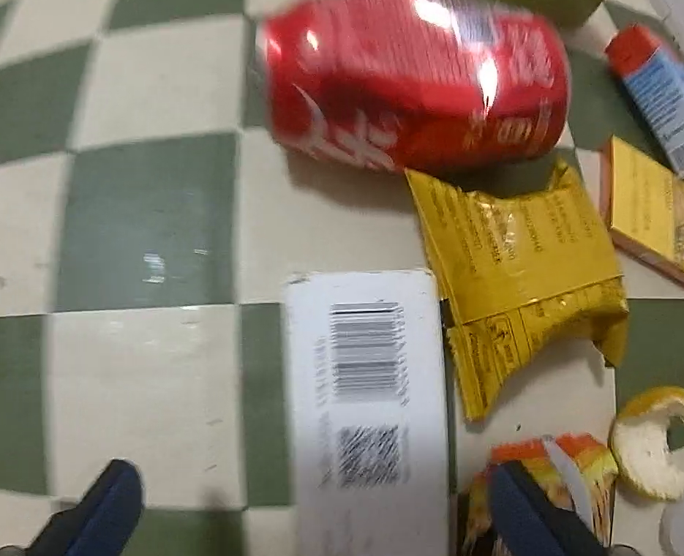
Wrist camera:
Input: In this picture, how far from the camera is the red cola can at x=413, y=82?
Output: Approximately 12.5 cm.
Input: Find the distance between the white barcode box at x=369, y=426 and the camera.
Output: Approximately 11.7 cm.
Input: Need depth of the spot at pixel x=571, y=426 from the camera.
Output: Approximately 15.6 cm.
Input: Can you tell how far the yellow box at x=669, y=221 is from the camera?
Output: Approximately 17.4 cm.
